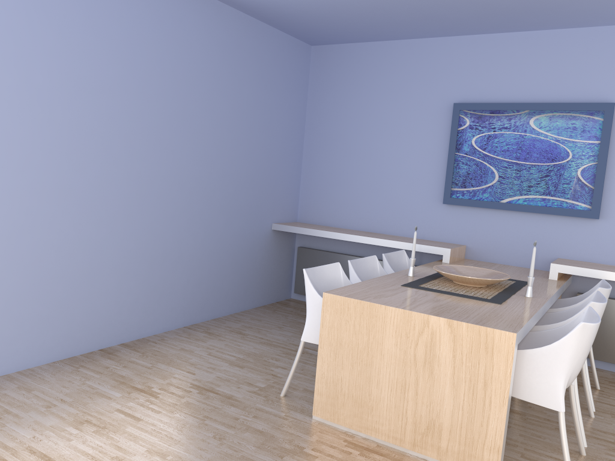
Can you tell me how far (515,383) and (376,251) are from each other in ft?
9.21

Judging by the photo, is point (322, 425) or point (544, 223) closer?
point (322, 425)

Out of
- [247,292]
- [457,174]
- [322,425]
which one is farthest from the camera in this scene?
[247,292]

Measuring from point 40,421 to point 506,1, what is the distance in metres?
3.96

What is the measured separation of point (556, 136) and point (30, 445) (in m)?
4.17

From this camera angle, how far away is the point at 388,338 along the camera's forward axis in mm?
2702

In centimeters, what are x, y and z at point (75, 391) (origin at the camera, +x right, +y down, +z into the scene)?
(-134, 92, 306)

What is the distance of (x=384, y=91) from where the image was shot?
16.9 feet

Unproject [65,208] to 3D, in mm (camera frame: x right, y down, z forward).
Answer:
(-1547, -140, 3409)

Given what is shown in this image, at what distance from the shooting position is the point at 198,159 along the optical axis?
4.36 meters

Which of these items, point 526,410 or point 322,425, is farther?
point 526,410

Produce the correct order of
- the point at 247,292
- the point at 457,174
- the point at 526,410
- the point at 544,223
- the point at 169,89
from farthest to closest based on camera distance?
1. the point at 247,292
2. the point at 457,174
3. the point at 544,223
4. the point at 169,89
5. the point at 526,410

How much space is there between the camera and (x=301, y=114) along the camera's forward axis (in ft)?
18.2

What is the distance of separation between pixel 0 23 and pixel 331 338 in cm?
251

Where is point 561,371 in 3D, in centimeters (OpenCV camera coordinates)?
(116, 64, 243)

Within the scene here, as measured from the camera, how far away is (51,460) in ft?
7.71

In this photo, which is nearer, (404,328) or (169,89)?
(404,328)

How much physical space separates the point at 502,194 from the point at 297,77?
2336 mm

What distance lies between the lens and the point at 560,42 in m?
4.34

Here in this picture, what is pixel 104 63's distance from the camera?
3.52 metres

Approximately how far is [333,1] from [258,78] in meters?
1.07

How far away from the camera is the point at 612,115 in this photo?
4.10 meters

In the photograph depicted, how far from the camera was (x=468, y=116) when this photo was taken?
4676 millimetres
